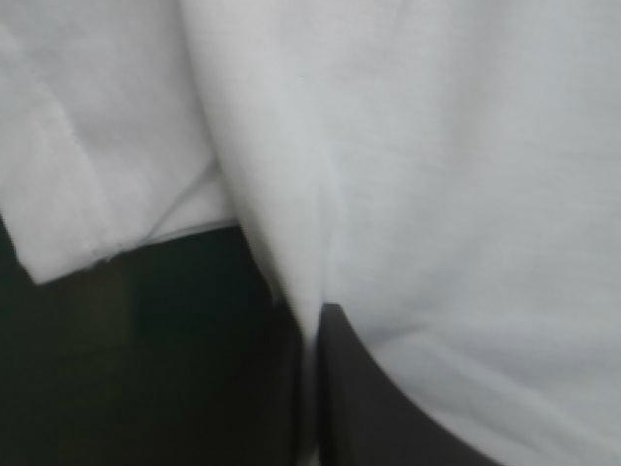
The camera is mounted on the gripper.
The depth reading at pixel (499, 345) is 124 millimetres.
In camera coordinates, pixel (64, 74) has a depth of 112 millimetres.
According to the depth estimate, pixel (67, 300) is 121 millimetres from the camera.
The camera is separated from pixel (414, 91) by 115 millimetres.
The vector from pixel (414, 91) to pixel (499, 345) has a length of 66 millimetres.
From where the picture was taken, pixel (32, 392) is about 125 millimetres away.
